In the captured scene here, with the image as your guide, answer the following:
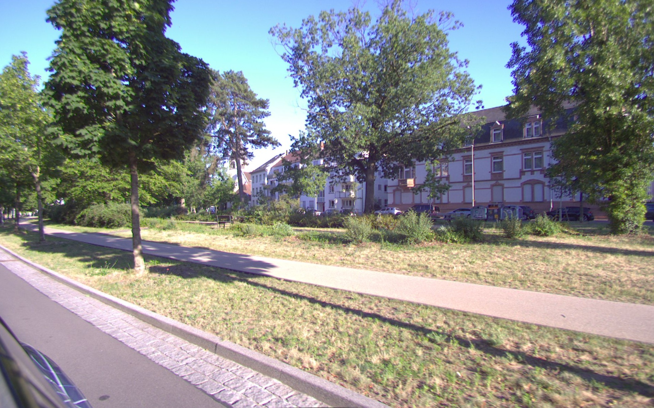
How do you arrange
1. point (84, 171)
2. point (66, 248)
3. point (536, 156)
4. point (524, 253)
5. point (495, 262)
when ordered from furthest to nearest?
point (536, 156), point (84, 171), point (66, 248), point (524, 253), point (495, 262)

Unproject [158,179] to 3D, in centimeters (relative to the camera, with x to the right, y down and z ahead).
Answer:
(-1452, -200, 3019)

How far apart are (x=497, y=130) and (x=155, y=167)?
45.8m

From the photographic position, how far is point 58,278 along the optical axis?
7723 millimetres

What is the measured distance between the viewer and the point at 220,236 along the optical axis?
1588 centimetres

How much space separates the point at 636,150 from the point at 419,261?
33.2ft

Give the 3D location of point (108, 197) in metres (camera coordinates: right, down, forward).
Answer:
(-19.29, -0.46, 30.72)

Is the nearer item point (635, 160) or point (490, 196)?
point (635, 160)

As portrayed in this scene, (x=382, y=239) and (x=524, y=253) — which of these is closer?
(x=524, y=253)

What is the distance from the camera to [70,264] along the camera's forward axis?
1030 cm

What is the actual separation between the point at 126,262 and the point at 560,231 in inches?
569

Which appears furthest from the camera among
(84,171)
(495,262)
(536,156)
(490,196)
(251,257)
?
(490,196)

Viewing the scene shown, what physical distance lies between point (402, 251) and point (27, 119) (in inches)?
600

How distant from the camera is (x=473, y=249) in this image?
9.66 meters

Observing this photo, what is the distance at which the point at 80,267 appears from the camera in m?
9.60

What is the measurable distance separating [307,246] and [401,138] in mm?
26655

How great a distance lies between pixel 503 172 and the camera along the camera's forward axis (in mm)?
42937

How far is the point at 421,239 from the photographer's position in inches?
423

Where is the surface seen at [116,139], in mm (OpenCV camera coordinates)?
(-4072, -1214, 6742)

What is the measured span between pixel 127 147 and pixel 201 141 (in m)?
1.59

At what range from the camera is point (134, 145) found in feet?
22.3

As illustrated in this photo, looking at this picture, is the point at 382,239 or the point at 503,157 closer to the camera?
the point at 382,239

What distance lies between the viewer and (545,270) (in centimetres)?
703
